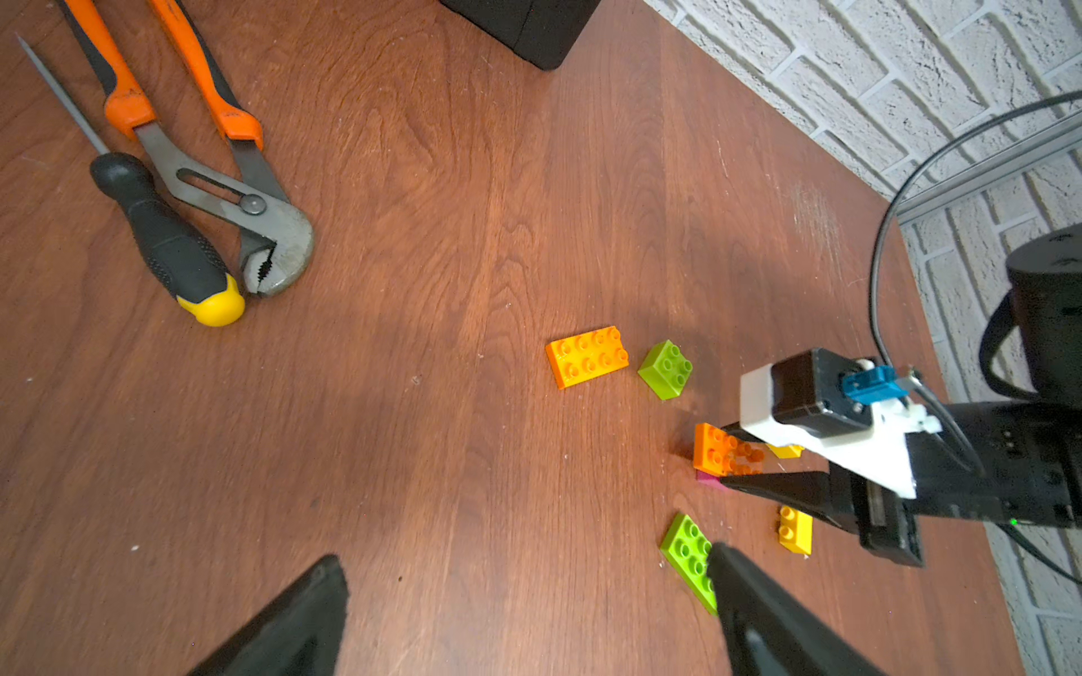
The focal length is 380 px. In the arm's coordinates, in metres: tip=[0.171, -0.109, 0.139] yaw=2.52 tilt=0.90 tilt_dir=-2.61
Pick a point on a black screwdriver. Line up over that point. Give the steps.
Black screwdriver: at (164, 239)
Where the gripper would land: (418, 520)
Offset right in the image ≈ -0.131 m
Offset up in the image ≈ 0.118 m
Image right, in the arm's axes = (cos(yaw), sin(yaw)) = (cos(2.52), sin(2.52)) = (-0.813, 0.582)
Image up, in the arm's axes = (-sin(yaw), cos(yaw)) = (-0.582, -0.813)
Move = offset right · image right + offset up · image up = -0.131 · (-0.813, 0.582) + 0.118 · (-0.582, -0.813) = (0.038, -0.172) m
New position = tip + move = (0.171, -0.109) + (0.038, -0.172) = (0.209, -0.281) m
Length of the move = √(0.038² + (-0.172)²) = 0.176 m
Lined up already (within 0.02 m)? 0.176 ≥ 0.02, so no
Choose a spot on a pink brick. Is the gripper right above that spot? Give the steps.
Pink brick: at (709, 478)
Where the gripper would land: (418, 520)
Offset right in the image ≈ 0.224 m
Offset up in the image ≈ 0.023 m
Image right, in the arm's axes = (cos(yaw), sin(yaw)) = (cos(2.52), sin(2.52)) = (-0.813, 0.582)
Image up, in the arm's axes = (-sin(yaw), cos(yaw)) = (-0.582, -0.813)
Move = offset right · image right + offset up · image up = 0.224 · (-0.813, 0.582) + 0.023 · (-0.582, -0.813) = (-0.195, 0.112) m
New position = tip + move = (0.171, -0.109) + (-0.195, 0.112) = (-0.024, 0.003) m
Length of the move = √((-0.195)² + 0.112²) = 0.225 m
Lined up (within 0.02 m)? 0.225 ≥ 0.02, so no
